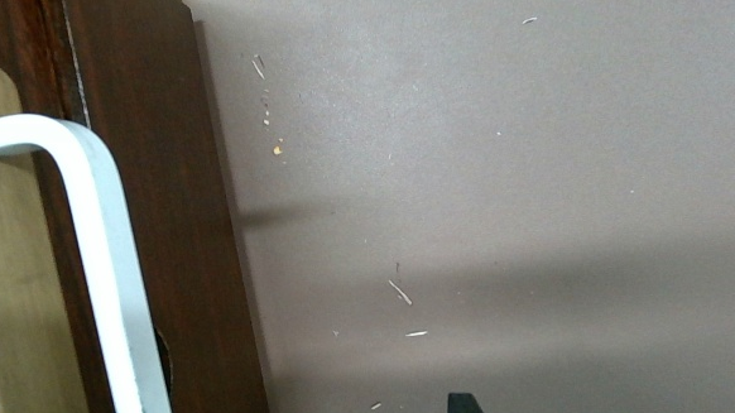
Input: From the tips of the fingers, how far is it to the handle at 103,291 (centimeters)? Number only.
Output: 7.9
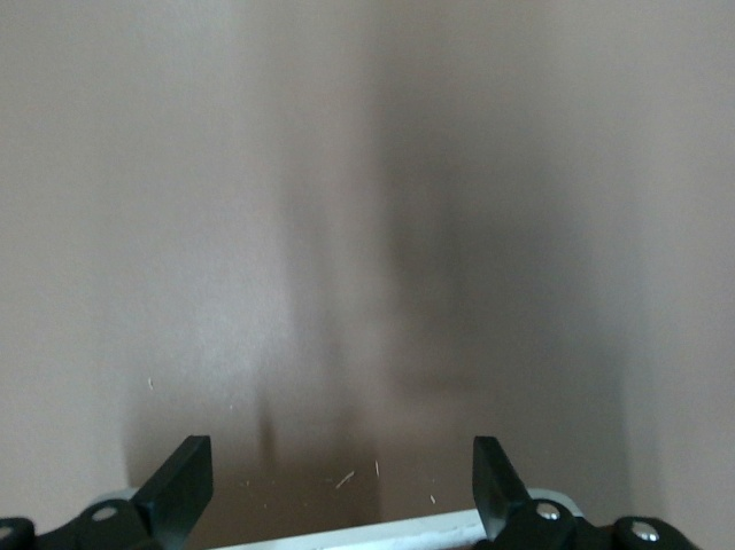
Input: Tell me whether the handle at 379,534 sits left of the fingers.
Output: No.
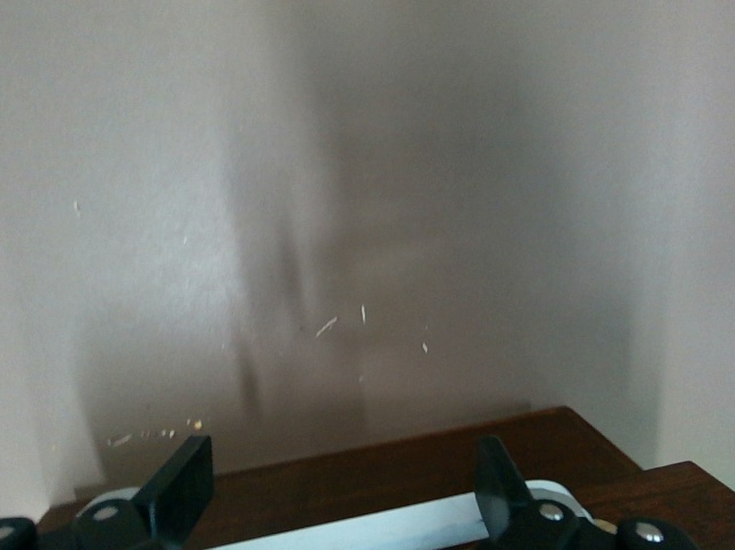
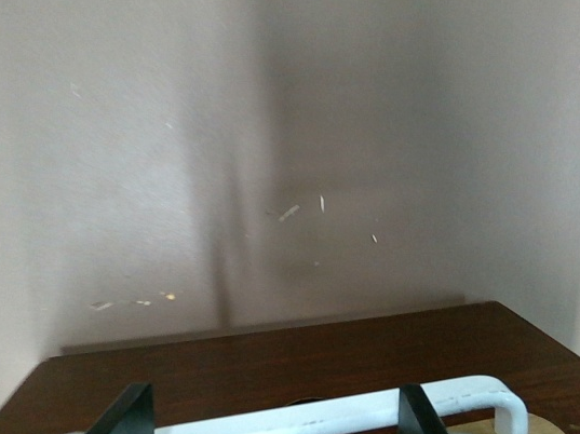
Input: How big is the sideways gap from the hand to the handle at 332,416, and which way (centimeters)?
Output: 2.2 right
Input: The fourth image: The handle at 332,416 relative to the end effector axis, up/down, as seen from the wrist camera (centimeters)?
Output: 1.0 down
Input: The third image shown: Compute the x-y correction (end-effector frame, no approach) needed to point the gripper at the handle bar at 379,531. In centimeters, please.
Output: 1.4 right; 4.4 down
